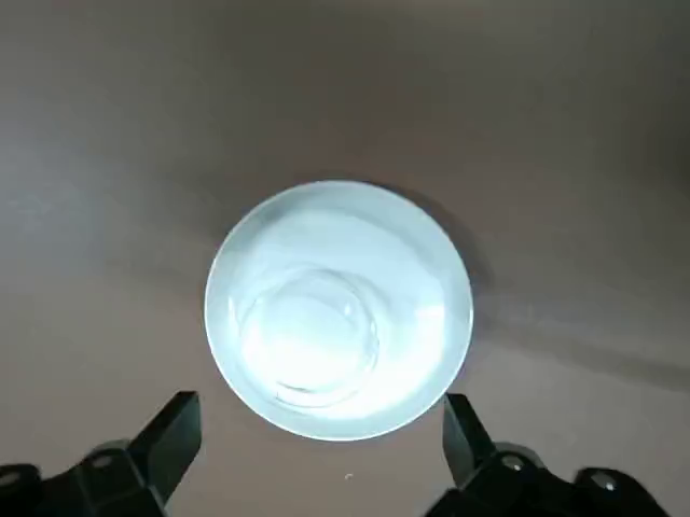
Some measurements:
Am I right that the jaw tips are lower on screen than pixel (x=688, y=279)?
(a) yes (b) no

a

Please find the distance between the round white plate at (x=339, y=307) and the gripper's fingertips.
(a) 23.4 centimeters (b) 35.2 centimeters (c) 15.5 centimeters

c

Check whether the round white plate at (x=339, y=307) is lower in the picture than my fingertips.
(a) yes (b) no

b

